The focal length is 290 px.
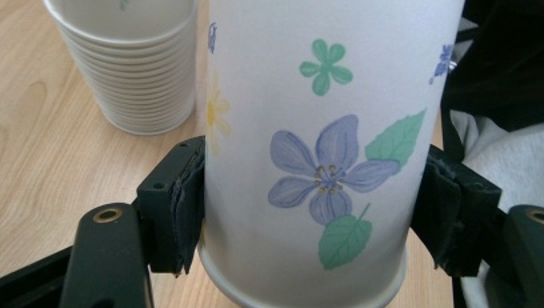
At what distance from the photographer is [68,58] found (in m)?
0.230

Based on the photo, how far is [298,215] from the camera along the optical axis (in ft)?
0.212

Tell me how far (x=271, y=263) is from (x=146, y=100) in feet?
0.489

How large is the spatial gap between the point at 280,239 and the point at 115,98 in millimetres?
158

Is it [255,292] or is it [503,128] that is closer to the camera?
[255,292]

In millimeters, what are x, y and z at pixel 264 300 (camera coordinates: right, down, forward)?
(-2, 39, 76)

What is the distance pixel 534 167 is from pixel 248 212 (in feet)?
0.964

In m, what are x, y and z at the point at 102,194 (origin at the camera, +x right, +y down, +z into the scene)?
(-0.115, 0.027, 0.195)

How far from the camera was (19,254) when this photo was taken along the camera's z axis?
6.71 inches

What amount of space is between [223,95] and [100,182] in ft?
0.568

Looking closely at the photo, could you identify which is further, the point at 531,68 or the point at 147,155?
the point at 531,68

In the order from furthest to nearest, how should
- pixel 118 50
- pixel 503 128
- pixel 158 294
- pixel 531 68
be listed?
pixel 503 128 → pixel 531 68 → pixel 158 294 → pixel 118 50

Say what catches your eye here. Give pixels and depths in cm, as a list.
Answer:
- held cup (132, 66): 15.2 cm

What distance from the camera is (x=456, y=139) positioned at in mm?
321

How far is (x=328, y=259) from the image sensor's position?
0.068 metres

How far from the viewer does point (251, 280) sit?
7.5 centimetres

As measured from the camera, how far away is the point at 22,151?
19.4 cm

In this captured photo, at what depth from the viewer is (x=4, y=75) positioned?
0.695 feet
